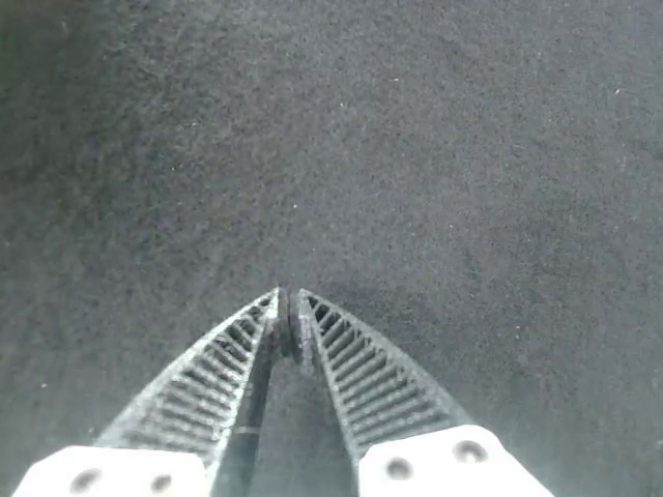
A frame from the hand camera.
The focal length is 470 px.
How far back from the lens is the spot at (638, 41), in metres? 0.200 metres.
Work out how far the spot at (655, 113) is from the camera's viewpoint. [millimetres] 194 millimetres.
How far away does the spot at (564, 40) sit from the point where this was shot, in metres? 0.193 metres.
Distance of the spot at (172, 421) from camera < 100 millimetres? Yes.
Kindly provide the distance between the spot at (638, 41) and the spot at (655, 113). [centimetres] 3.3 centimetres.
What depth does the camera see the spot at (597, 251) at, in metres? 0.178 metres.
